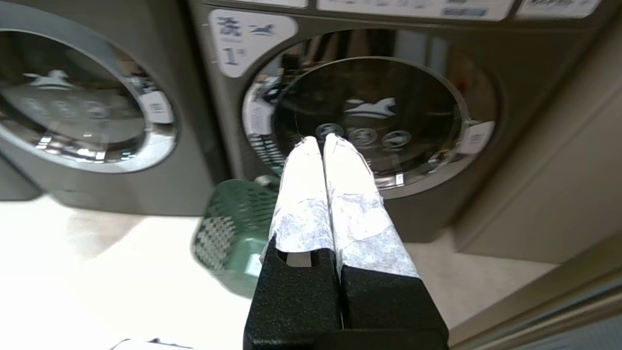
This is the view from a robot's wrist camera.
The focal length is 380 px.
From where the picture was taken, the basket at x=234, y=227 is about 1197 millimetres away.
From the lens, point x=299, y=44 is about 649 millimetres away.
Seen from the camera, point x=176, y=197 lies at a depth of 1209 millimetres.
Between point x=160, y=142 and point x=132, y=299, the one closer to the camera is point x=160, y=142.
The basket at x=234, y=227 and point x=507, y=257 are 902 millimetres apart.
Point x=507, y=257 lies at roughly 1302 millimetres from the camera.
